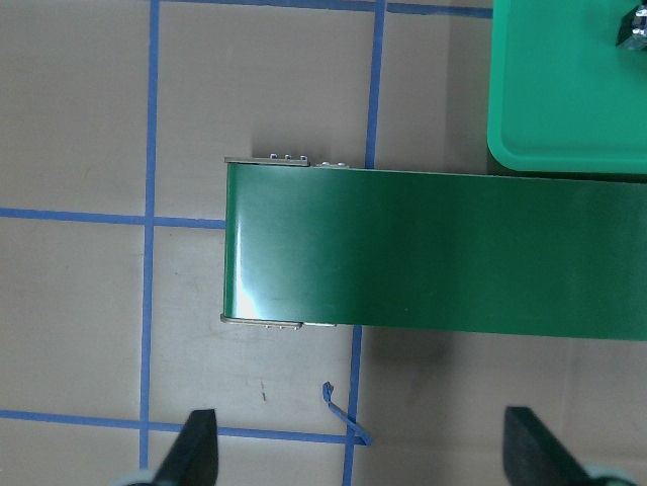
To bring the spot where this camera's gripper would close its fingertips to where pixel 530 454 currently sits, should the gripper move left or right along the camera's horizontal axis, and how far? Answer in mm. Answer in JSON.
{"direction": "right", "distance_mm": 43}

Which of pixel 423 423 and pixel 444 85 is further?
pixel 423 423

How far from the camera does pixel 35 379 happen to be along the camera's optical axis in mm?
543

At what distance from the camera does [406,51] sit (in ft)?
1.63

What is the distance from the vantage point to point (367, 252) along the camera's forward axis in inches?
17.51

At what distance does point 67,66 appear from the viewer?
50.8 centimetres

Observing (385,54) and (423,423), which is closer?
(385,54)

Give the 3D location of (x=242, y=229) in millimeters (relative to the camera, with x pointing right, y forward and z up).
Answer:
(-82, 446, 12)

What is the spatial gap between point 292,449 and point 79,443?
252 millimetres

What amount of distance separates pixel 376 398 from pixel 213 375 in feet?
0.62

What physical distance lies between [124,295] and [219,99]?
0.799 ft

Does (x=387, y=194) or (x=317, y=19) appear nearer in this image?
(x=387, y=194)

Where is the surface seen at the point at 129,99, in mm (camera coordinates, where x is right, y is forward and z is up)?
(-216, 509, 155)

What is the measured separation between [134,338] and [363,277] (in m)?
0.28

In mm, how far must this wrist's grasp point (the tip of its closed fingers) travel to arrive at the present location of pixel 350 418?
401

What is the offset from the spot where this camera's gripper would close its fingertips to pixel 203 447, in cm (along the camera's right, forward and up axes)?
(-4.6, -3.1, 0.2)

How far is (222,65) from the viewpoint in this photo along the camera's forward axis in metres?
0.50

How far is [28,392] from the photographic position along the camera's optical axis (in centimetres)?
54.5

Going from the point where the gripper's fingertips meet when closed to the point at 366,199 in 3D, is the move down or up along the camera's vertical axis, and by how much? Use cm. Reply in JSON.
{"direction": "up", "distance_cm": 9.8}

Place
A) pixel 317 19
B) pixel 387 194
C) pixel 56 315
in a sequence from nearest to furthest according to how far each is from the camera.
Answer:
pixel 387 194 < pixel 317 19 < pixel 56 315

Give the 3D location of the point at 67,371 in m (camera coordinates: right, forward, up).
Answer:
(-0.302, 0.541, -0.149)

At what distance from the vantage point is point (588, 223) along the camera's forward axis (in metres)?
0.44

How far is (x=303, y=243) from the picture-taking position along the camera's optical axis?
446 millimetres

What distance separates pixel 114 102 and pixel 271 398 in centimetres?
37.2

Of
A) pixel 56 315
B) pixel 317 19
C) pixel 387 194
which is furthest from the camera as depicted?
pixel 56 315

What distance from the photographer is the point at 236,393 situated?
1.763ft

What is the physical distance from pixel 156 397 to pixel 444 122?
44.9cm
